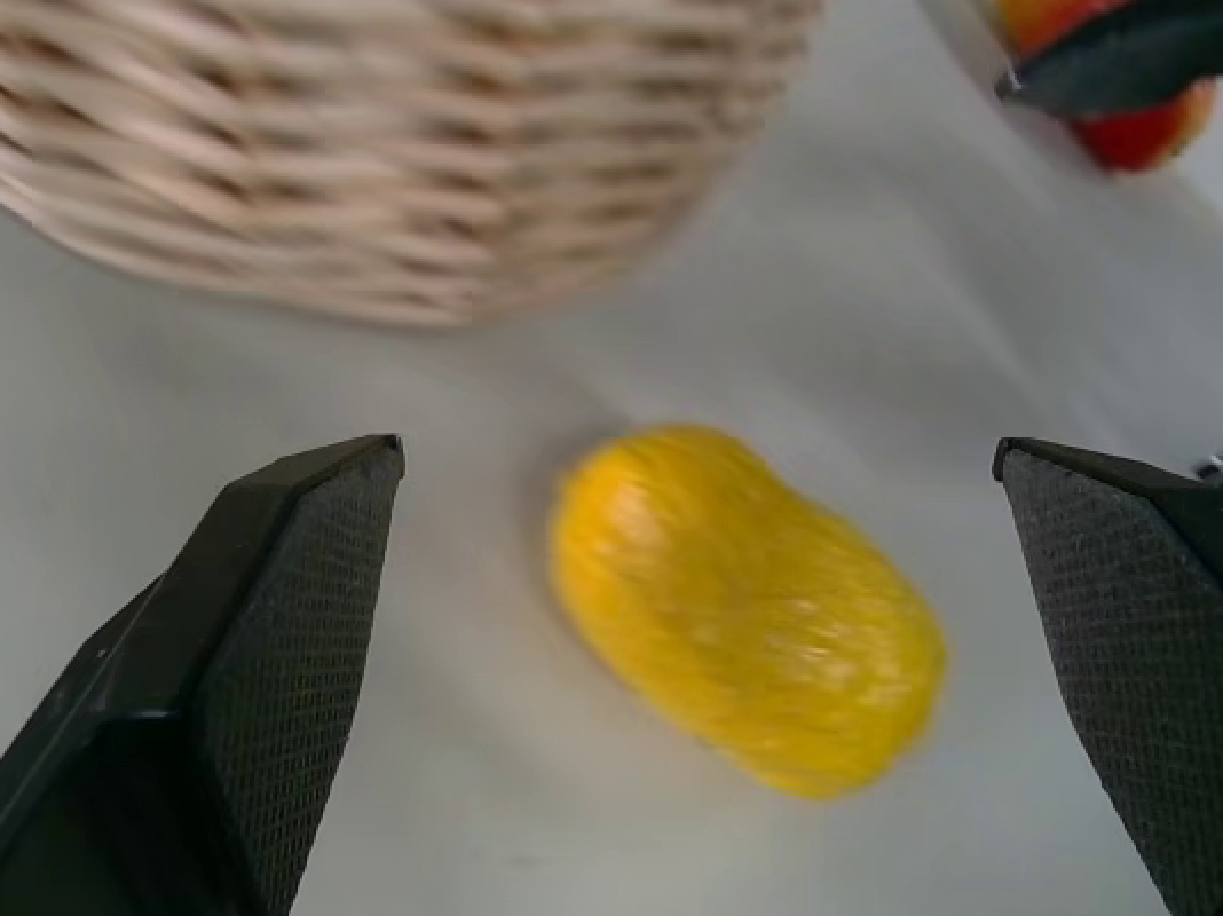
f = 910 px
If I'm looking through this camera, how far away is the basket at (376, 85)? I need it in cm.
Measured from the camera, the basket at (376, 85) is 13 centimetres away.
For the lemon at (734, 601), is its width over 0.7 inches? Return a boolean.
true
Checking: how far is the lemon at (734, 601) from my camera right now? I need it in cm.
In this image, the depth of the lemon at (734, 601) is roughly 15 centimetres.
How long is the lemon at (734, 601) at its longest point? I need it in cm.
Measured along its longest side, the lemon at (734, 601) is about 7 centimetres.
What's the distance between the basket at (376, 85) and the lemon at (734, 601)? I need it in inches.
Between the basket at (376, 85) and the lemon at (734, 601), the distance is 4 inches.
